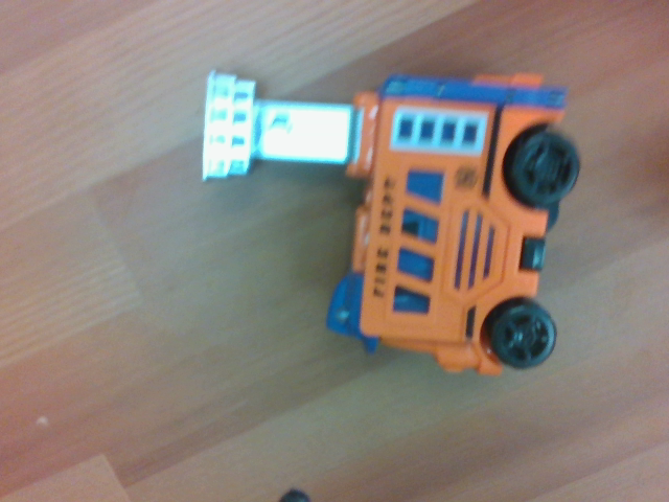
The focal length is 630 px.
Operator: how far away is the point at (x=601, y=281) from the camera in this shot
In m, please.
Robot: 0.277 metres.
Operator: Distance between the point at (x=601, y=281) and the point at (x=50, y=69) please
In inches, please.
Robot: 9.7 inches.
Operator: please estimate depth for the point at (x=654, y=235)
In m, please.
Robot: 0.275 metres.
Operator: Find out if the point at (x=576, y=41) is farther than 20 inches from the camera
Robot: No.
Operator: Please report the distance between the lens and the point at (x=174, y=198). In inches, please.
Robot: 10.4 inches.
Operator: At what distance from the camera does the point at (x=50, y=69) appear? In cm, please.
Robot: 25.5 centimetres.
